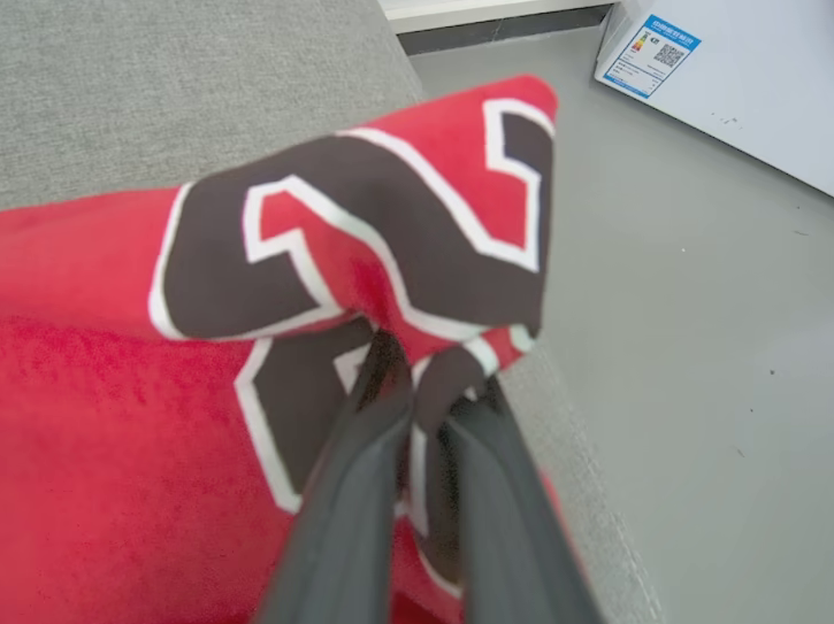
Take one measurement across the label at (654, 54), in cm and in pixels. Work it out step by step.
Actual size ≈ 9.9 cm
Edge pixels: (626, 90), (676, 27)
Size in pixels = sqrt((676 - 626)^2 + (90 - 27)^2) = 80 px
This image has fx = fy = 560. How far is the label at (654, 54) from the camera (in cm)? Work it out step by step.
Distance = focal length * actual size / size in pixels = 560 * 9.9 / 80 = 69.3 cm
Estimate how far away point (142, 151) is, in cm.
19.8
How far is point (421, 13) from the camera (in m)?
0.639
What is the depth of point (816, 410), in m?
0.630
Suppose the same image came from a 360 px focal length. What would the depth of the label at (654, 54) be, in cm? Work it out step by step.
Distance = focal length * actual size / size in pixels = 360 * 9.9 / 80 = 44.5 cm
